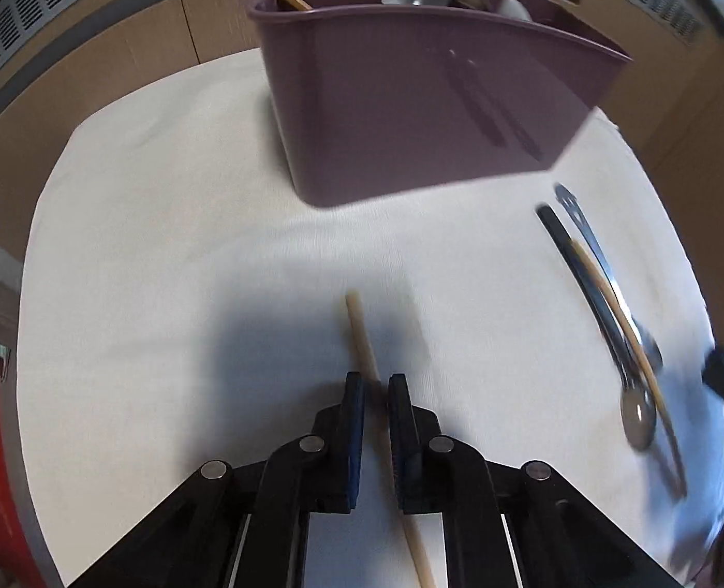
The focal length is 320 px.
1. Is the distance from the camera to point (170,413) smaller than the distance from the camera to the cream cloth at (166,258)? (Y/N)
Y.
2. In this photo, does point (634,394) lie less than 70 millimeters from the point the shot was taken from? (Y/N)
N.
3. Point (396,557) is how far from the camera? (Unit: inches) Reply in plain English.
From the viewpoint of this photo, point (396,557) is 4.2 inches away.
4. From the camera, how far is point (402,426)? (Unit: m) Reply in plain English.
From the viewpoint of this photo, point (402,426) is 0.092 meters away.
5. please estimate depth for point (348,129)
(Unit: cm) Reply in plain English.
The depth of point (348,129) is 11.2 centimeters.
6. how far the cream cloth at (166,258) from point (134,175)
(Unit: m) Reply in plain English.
Measured point to point, the cream cloth at (166,258) and point (134,175) are 0.092 meters apart.
